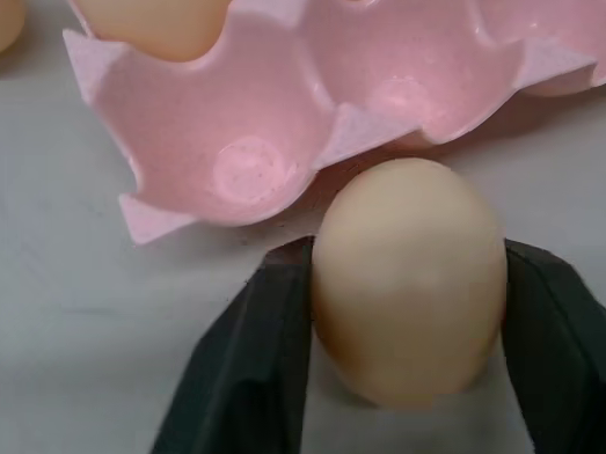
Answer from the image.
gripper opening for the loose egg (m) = 0.04
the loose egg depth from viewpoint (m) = 0.08
